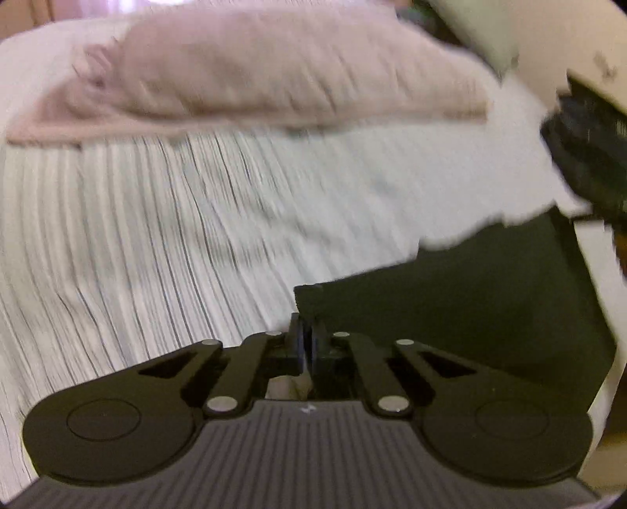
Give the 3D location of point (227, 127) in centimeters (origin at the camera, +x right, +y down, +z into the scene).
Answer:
(-9.4, -14.2, 29.2)

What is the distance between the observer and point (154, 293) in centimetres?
20.1

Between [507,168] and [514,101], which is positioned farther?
[514,101]

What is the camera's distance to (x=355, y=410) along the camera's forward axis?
2.45 inches

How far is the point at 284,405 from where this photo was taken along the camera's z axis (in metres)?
0.064

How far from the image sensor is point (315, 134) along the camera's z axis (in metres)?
0.340

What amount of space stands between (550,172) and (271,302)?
0.703 metres

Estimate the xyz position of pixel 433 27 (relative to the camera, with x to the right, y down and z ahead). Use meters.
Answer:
(0.436, -0.827, 0.743)

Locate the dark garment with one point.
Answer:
[470, 309]

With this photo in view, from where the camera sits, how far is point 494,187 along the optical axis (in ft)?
1.270

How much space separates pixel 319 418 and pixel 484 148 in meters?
0.545

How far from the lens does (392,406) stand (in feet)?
0.201

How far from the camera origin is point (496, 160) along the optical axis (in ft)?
1.419

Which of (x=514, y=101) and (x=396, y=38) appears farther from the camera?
(x=514, y=101)

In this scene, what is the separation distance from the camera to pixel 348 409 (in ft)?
0.206

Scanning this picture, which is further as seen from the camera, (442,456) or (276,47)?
(276,47)

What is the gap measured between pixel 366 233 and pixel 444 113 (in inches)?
13.60

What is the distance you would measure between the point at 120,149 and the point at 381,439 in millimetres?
286
